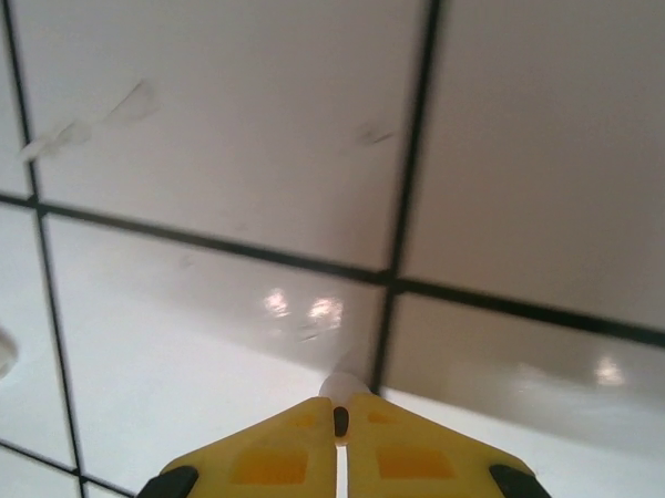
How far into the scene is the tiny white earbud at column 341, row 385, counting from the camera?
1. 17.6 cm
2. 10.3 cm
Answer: 2
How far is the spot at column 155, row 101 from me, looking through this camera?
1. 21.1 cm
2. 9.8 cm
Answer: 2
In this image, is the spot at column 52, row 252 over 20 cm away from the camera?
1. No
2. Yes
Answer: 1
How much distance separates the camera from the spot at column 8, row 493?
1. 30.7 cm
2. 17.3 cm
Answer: 2
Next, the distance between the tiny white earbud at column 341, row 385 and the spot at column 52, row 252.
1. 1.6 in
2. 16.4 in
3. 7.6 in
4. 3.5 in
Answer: 4
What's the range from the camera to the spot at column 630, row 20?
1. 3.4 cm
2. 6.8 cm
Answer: 2
